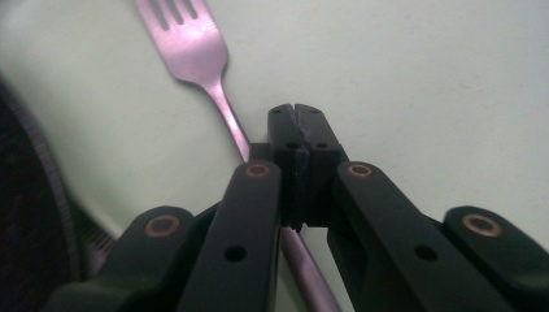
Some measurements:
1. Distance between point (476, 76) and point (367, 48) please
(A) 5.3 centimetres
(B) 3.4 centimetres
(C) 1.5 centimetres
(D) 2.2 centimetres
A
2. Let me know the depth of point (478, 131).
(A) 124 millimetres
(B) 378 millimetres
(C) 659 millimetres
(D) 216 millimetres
A
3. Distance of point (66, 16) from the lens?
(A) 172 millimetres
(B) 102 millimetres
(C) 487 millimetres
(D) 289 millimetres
B
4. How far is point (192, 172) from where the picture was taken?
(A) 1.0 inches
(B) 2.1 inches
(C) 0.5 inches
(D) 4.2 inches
D
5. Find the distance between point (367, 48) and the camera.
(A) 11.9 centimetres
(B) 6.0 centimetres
A
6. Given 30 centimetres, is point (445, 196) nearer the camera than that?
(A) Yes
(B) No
A
